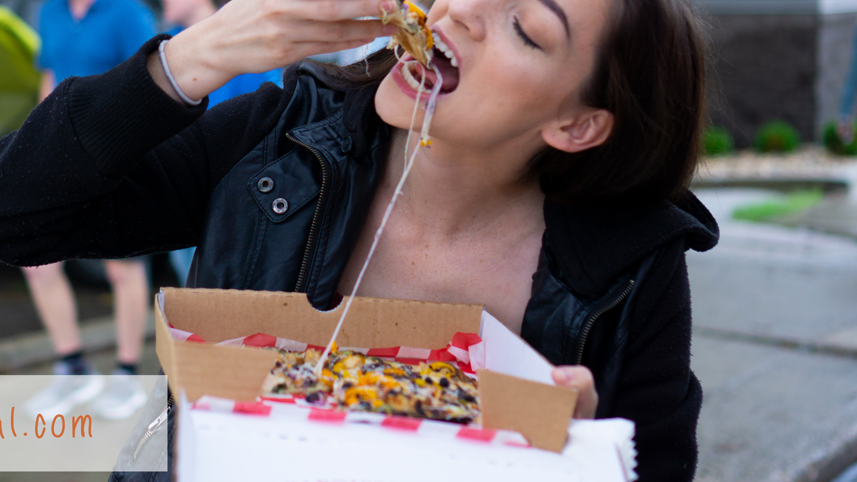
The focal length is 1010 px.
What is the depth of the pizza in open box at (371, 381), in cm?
132.9
